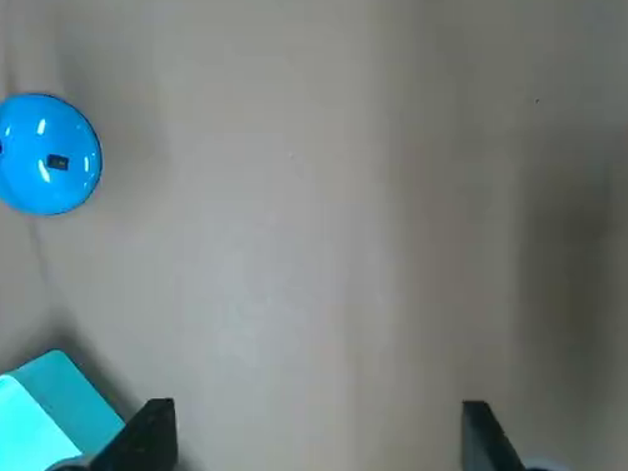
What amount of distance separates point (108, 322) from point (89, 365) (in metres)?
0.064

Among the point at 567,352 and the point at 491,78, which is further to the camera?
the point at 567,352

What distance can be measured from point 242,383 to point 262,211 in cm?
22.8

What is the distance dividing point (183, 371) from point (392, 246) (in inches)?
12.38

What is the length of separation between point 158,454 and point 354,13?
1.782 ft

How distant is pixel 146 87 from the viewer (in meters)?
0.587

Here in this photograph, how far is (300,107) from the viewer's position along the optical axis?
58.2 centimetres

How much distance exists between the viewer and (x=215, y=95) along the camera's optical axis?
58.5cm

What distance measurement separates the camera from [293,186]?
59.5cm

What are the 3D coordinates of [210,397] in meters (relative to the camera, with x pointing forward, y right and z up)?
(0.640, -0.135, -0.213)

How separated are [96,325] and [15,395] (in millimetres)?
139

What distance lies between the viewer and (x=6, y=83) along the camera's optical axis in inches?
23.39

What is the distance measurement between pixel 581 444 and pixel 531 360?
145mm

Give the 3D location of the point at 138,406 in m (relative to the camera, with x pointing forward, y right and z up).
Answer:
(0.646, -0.230, -0.225)

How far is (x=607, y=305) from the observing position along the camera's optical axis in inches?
23.50

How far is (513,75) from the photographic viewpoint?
56.4 centimetres

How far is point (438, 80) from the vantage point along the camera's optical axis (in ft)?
1.867

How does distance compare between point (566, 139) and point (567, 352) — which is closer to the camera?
point (566, 139)

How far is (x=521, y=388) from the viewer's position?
0.618 meters

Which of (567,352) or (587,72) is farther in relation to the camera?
(567,352)

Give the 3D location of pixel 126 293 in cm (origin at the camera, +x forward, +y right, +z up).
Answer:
(62.5, -23.4, -7.4)
